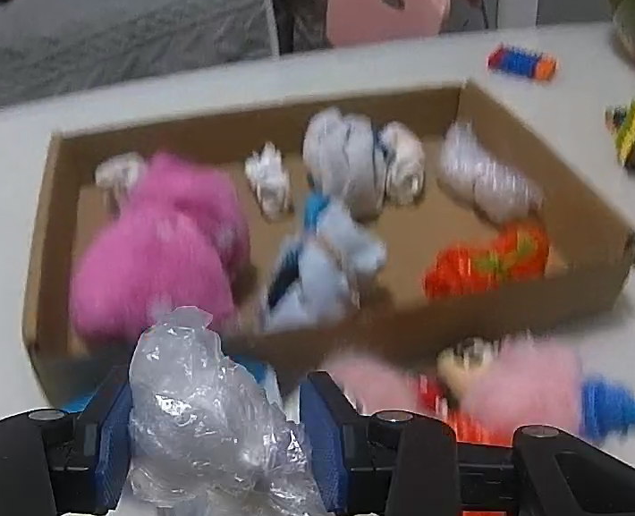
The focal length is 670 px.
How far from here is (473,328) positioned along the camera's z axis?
1.094ft

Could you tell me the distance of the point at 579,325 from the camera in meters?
0.37

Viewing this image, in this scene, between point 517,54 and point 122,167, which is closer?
point 122,167

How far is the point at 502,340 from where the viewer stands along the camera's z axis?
1.139ft

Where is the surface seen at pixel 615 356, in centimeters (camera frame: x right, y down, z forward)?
(16.7, 5.5, 34.7)

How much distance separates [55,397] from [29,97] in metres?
1.02

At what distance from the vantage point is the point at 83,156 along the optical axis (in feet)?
1.51

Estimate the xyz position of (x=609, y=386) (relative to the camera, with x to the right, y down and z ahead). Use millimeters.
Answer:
(125, 54, 265)

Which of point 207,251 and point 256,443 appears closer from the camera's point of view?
point 256,443

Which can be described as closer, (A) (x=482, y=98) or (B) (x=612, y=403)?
(B) (x=612, y=403)

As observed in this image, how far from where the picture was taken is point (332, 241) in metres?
0.35

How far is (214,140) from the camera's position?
0.48 metres

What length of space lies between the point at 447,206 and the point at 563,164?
0.285 feet

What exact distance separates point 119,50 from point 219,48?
0.20m

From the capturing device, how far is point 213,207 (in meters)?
0.35

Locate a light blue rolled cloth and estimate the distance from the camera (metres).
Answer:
(317, 270), 0.333 metres

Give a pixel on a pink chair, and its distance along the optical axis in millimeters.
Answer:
(385, 2), 1005 millimeters

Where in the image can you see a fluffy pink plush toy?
(156, 252)

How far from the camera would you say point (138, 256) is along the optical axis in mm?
303

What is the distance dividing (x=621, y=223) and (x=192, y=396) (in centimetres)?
30.3

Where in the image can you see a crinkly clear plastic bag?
[219,431]

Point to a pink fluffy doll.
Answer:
(514,386)

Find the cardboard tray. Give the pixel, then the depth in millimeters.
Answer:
(496,306), 329 millimeters
